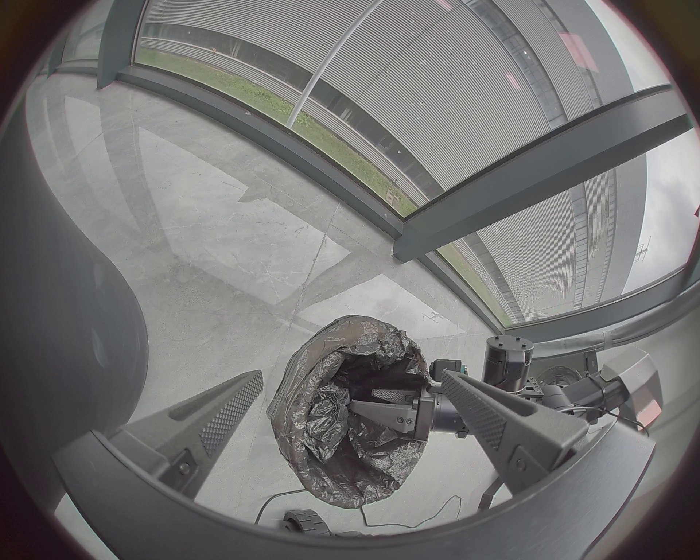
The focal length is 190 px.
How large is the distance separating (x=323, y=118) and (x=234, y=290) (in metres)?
0.538

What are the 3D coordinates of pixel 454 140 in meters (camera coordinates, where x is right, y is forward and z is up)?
(0.295, 0.416, 0.400)

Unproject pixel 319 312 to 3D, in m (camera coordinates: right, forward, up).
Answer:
(-0.075, 0.460, -0.078)

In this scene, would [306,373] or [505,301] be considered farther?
[505,301]

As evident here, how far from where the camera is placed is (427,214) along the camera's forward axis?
61.9cm

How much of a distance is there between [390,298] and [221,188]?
0.588 m

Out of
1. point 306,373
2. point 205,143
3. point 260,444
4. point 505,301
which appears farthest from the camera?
point 505,301

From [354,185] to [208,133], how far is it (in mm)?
503

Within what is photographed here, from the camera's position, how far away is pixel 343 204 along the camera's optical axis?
2.041 feet

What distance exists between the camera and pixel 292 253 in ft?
1.510

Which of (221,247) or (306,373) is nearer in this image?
(306,373)

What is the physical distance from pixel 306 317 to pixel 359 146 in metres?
0.530

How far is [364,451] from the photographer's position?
21.1 centimetres

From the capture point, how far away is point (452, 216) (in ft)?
1.706

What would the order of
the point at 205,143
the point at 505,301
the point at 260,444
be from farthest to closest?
the point at 505,301 → the point at 205,143 → the point at 260,444

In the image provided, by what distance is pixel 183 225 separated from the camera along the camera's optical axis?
314mm

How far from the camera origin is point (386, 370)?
0.922 ft

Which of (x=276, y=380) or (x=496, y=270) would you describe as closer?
(x=276, y=380)

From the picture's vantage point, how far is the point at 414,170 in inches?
21.38

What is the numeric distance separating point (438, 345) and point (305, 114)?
3.151 feet

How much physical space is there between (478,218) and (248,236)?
2.009ft

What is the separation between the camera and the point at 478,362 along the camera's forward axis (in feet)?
3.071

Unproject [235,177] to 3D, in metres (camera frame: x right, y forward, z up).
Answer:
(-0.301, 0.411, 0.273)
